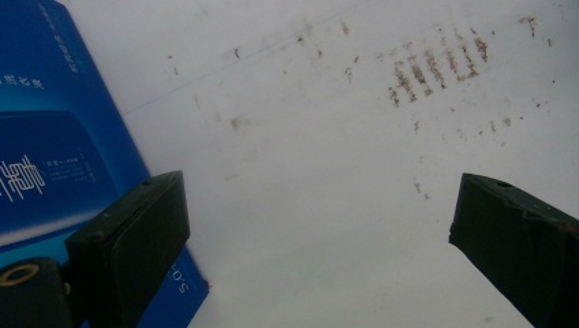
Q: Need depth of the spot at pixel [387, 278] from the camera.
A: 23.6 cm.
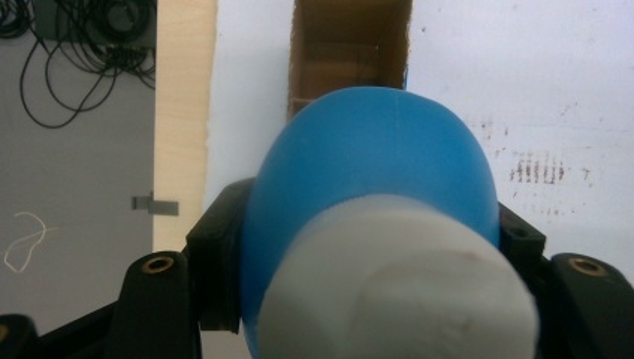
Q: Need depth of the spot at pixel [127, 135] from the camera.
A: 115.7 cm.
